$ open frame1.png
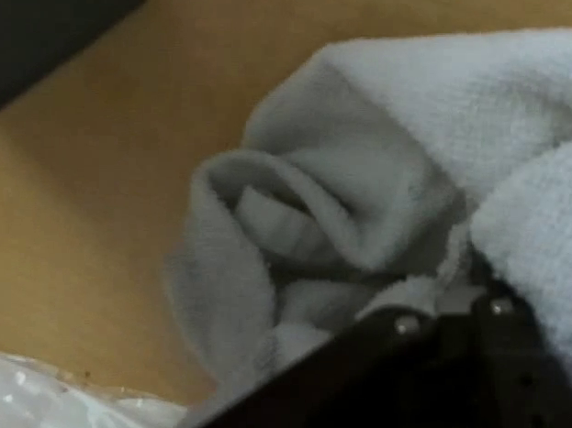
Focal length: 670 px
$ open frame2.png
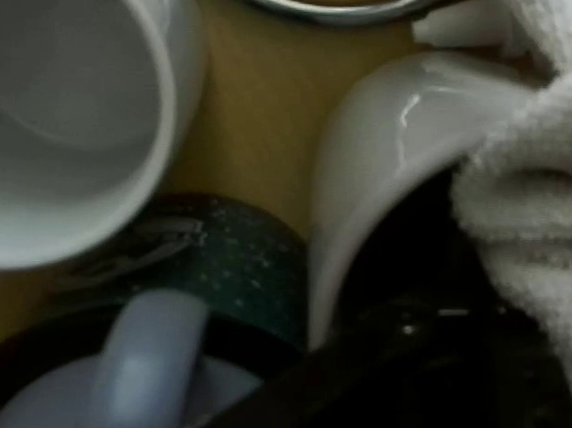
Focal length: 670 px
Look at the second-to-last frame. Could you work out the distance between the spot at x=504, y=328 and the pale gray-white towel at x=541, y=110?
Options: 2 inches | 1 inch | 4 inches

2 inches

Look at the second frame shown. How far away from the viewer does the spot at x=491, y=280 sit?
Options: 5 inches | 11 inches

5 inches

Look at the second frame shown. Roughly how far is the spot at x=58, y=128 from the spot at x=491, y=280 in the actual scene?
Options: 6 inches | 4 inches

6 inches

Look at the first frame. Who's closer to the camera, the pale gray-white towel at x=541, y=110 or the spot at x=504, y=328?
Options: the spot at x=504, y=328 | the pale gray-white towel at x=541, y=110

the spot at x=504, y=328

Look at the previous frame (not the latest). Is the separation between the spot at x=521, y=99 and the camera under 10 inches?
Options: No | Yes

Yes

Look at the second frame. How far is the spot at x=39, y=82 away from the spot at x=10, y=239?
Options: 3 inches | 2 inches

3 inches

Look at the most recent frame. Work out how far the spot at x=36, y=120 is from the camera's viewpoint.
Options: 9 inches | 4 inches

9 inches

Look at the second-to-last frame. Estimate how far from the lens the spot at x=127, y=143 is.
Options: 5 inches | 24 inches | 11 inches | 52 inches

11 inches

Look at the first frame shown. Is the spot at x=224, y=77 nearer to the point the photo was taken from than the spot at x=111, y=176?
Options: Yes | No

Yes

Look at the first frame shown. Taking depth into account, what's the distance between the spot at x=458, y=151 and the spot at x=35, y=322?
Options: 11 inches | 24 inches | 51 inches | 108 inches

11 inches

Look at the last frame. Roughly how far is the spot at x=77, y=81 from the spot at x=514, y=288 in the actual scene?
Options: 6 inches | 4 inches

6 inches

